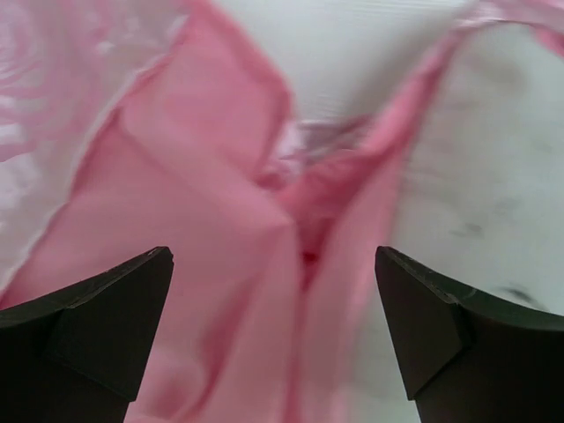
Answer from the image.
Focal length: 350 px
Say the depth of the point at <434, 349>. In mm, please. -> 93 millimeters
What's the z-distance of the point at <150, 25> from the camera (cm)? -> 26.1 centimeters
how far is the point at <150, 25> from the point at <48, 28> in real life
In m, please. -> 0.079 meters
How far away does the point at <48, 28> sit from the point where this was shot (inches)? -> 10.3 inches
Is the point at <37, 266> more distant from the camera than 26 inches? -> no
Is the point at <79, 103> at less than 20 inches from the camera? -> yes
